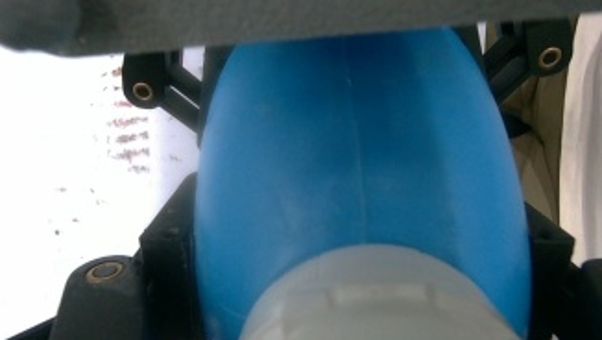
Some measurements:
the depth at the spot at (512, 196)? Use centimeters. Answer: 7.3 centimeters from the camera.
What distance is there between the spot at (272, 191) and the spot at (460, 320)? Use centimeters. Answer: 3.4 centimeters or so.
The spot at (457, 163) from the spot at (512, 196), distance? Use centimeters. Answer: Around 1.5 centimeters.
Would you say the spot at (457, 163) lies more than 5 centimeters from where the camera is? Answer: yes
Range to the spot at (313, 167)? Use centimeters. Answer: That's 6.7 centimeters.
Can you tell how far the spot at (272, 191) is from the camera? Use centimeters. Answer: It's 6.7 centimeters away.
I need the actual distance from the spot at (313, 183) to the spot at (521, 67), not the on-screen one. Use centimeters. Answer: It's about 5.2 centimeters.
